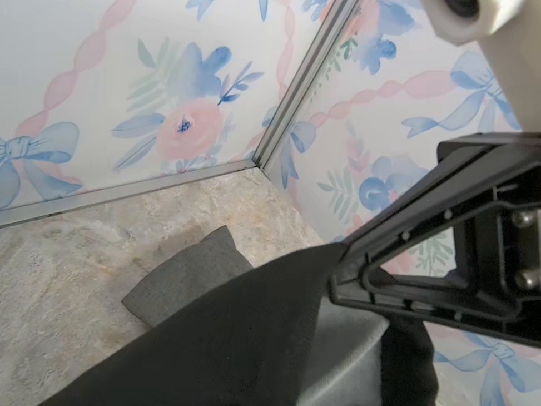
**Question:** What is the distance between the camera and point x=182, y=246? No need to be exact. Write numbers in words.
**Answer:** Five hundred fifty-two millimetres

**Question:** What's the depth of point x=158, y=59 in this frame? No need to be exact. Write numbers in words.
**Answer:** Four hundred ninety-five millimetres

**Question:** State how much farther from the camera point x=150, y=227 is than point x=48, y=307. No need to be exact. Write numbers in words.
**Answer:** One hundred forty-seven millimetres

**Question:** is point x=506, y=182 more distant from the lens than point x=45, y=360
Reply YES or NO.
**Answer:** NO

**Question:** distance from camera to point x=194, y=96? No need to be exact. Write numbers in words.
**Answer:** Five hundred ninety-two millimetres

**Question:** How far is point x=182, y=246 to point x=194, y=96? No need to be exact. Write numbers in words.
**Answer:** Two hundred twenty-two millimetres

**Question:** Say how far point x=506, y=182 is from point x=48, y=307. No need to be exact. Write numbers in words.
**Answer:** Four hundred thirty-seven millimetres

